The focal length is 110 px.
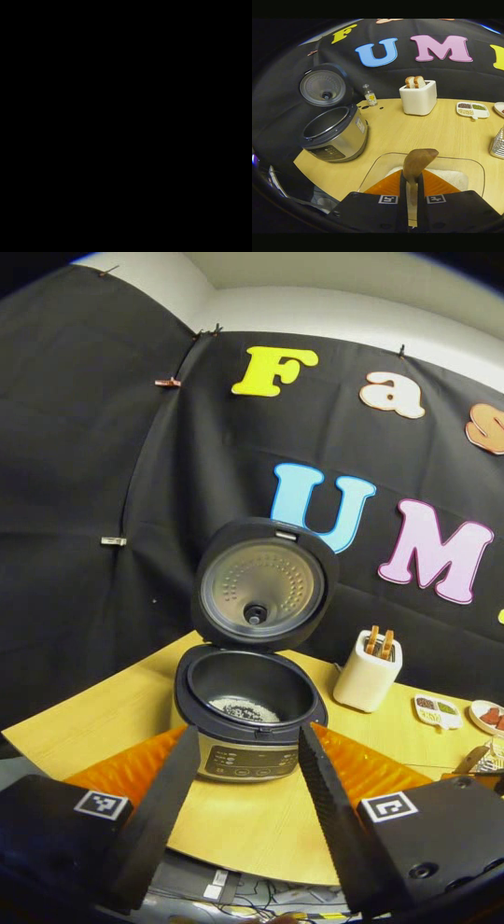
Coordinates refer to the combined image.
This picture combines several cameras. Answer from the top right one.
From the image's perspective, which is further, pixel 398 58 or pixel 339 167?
pixel 398 58

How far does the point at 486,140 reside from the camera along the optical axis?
0.200m

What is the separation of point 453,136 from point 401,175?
0.269m

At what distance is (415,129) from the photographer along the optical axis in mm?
370

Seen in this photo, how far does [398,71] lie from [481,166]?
0.758 meters

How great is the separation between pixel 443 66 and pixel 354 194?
0.736m

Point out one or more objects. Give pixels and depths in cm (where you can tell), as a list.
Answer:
- plate (501,107)
- spoon (417,161): 10.3 cm
- small bottle (369,95): 65.2 cm
- rice cooker (335,135)
- white toaster (419,98): 38.7 cm

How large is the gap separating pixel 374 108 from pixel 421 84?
33.0 cm

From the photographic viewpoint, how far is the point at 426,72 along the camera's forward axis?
0.546m

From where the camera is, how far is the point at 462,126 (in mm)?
299

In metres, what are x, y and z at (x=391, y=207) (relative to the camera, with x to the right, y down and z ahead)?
(0.003, 0.065, 0.053)

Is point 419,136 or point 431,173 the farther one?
point 419,136

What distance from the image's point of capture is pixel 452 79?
0.478 meters

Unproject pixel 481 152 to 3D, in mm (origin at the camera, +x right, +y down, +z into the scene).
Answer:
(286, 84, 182)

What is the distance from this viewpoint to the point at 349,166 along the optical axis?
32.1 cm

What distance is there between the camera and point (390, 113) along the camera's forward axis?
51.8cm

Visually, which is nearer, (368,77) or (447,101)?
(447,101)

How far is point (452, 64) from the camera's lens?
1.332 feet
